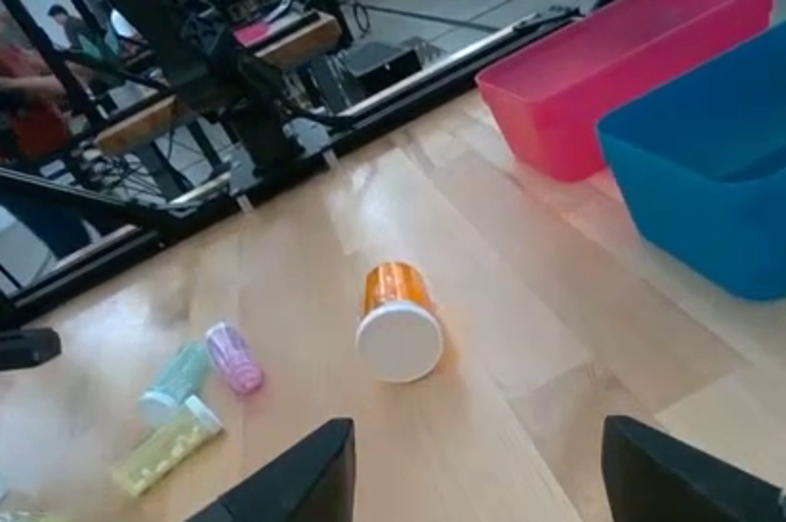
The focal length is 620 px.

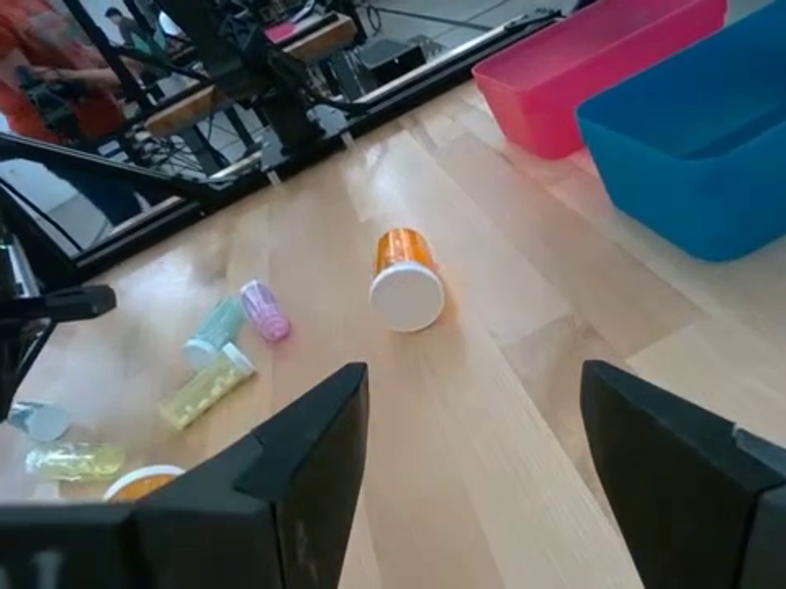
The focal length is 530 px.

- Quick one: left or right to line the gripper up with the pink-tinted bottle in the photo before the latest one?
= left
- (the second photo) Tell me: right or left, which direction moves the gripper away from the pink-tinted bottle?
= right
